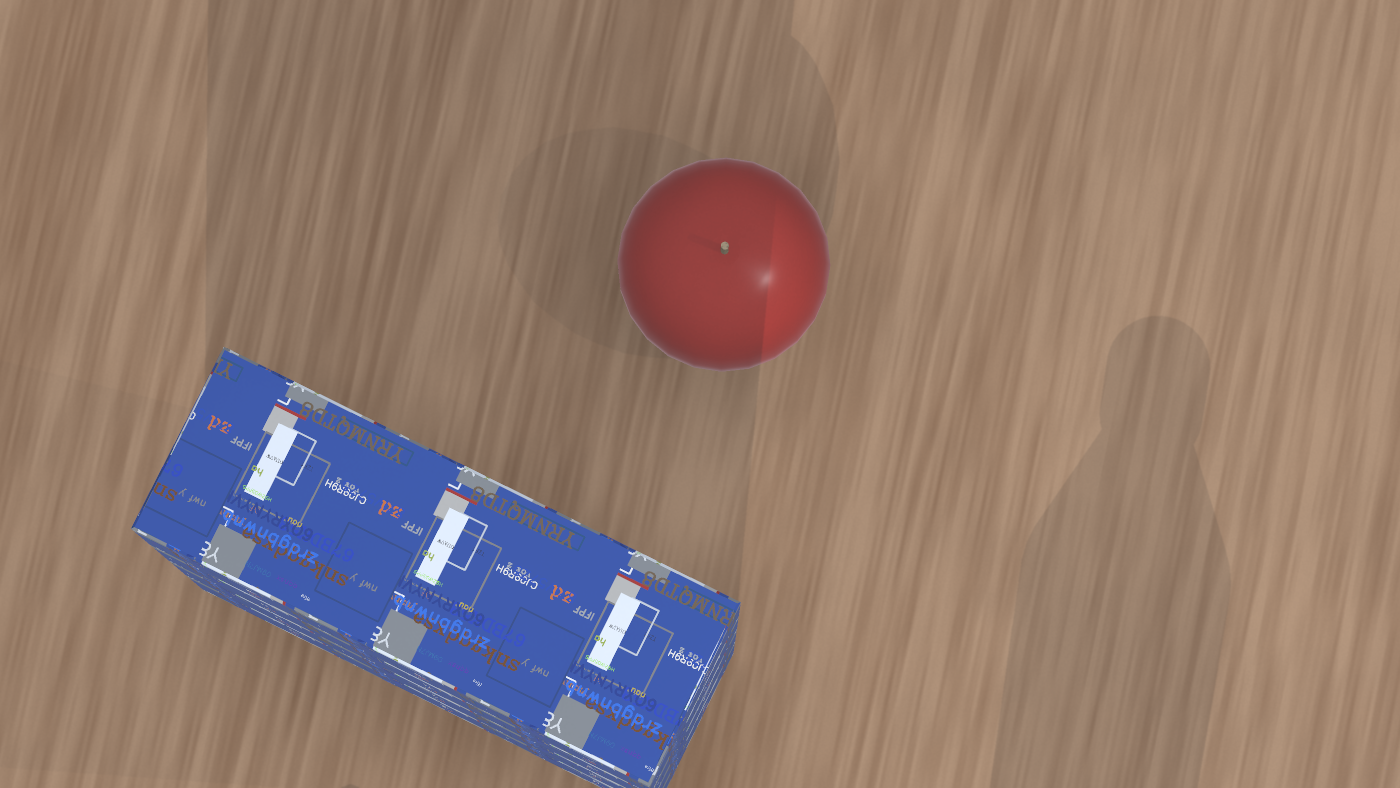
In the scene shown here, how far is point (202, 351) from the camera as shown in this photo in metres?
1.662

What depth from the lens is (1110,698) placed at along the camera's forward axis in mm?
1649

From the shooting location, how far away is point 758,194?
63.41 inches

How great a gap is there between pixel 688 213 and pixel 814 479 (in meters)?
0.107

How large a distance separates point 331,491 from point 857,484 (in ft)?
0.887

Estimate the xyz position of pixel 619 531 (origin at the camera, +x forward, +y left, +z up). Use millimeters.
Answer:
(1655, 26, -45)

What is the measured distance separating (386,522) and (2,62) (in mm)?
312

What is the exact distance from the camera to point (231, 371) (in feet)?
4.724

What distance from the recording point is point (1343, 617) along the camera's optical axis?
165.3cm

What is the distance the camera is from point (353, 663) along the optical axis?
5.370 ft

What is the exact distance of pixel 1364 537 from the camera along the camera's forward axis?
1656 mm

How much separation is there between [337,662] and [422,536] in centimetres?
22.4

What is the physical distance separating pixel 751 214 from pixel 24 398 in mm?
249

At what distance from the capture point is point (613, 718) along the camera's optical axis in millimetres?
1429

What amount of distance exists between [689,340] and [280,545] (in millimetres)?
221

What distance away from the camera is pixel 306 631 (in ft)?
5.111

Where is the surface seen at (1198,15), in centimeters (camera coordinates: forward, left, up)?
(167.6, -16.4, 12.4)

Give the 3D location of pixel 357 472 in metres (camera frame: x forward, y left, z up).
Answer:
(1.437, 0.097, -0.022)
